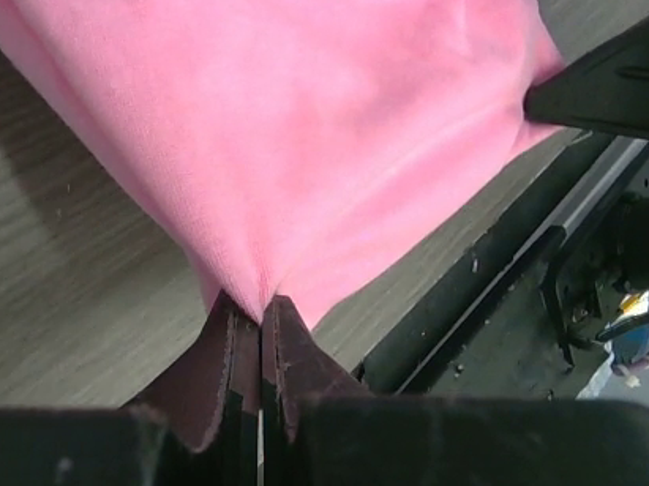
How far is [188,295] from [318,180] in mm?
62

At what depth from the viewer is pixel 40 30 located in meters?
0.140

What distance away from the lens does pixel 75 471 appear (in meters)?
0.031

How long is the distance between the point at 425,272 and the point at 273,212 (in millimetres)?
153

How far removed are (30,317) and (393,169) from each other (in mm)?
119

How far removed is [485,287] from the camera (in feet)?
1.154

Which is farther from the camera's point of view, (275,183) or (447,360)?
(447,360)

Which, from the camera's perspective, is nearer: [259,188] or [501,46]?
[259,188]

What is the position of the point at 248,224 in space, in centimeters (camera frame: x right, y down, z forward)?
(-1.9, -0.4, 15.1)

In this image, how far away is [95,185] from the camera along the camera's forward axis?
0.587ft

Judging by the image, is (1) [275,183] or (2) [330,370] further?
(1) [275,183]

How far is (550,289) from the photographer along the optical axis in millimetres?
373

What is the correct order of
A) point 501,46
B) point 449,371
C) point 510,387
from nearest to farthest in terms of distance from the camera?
point 501,46 < point 449,371 < point 510,387

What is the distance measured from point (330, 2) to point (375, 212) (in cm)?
7.4

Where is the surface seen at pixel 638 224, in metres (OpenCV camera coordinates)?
(0.198, -0.012, 0.408)

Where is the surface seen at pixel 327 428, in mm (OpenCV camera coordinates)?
(0, 10, 35)

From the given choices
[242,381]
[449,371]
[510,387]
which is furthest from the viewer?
[510,387]

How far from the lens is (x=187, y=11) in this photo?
0.168 metres

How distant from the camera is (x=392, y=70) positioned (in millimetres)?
218

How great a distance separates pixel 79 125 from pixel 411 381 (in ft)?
0.674

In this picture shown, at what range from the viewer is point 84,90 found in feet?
0.472

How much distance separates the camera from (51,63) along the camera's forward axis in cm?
14.7

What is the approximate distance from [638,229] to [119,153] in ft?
1.177
